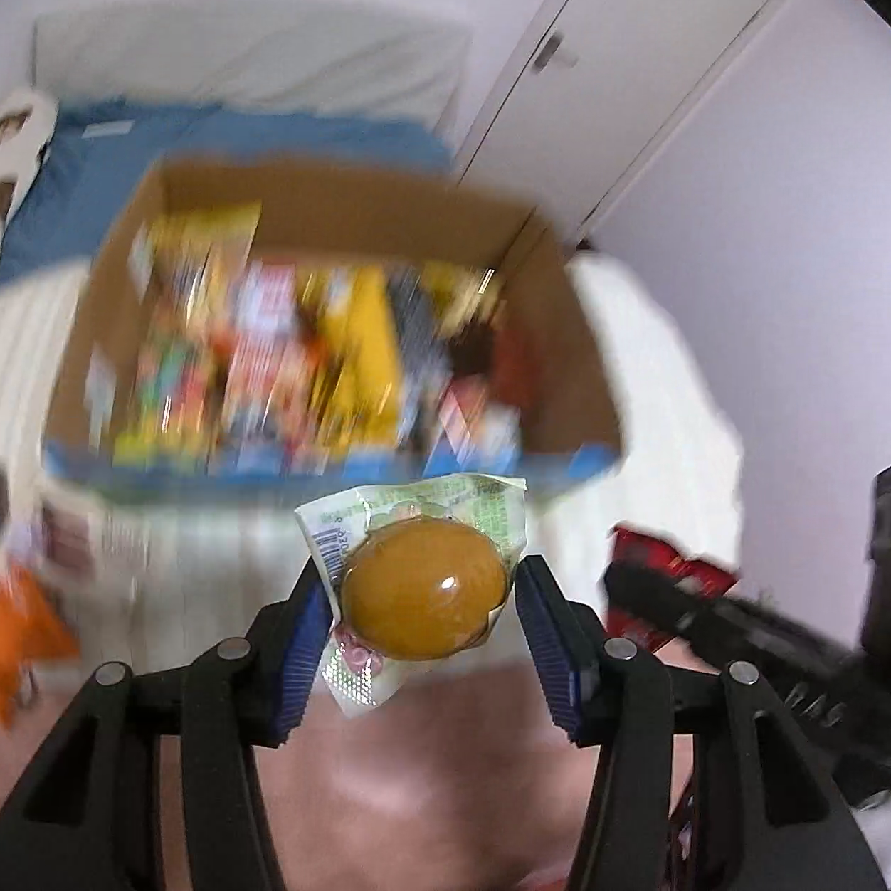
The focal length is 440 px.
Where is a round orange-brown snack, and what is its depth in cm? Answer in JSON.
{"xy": [422, 583], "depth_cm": 9.9}
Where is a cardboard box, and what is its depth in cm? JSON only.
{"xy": [315, 205], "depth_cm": 31.7}
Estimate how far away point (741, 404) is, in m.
1.401
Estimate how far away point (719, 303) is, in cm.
141.7
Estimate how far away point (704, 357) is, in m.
1.534
